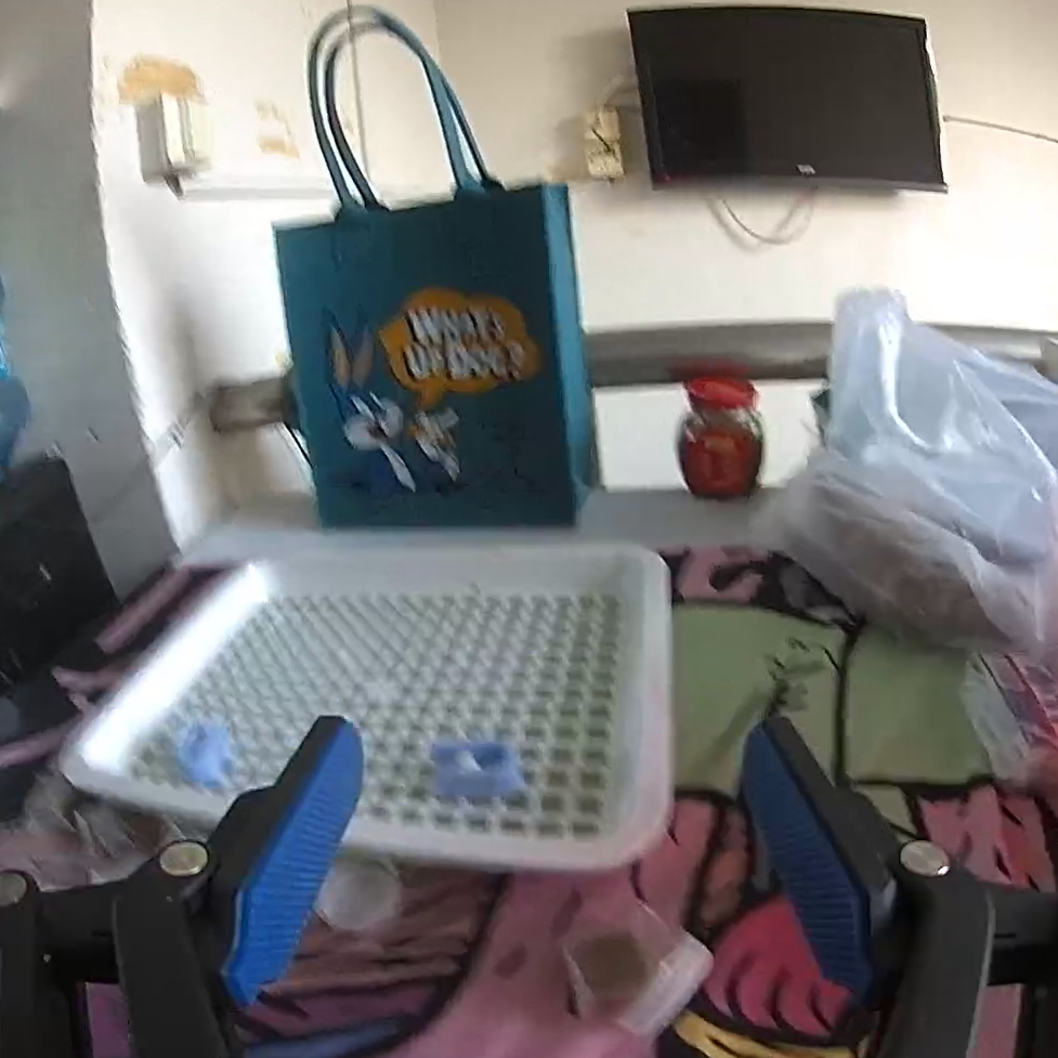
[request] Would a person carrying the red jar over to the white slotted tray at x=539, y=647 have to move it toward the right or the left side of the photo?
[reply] left
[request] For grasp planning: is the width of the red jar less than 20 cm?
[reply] yes
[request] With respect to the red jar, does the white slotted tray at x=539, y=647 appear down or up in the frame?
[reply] down
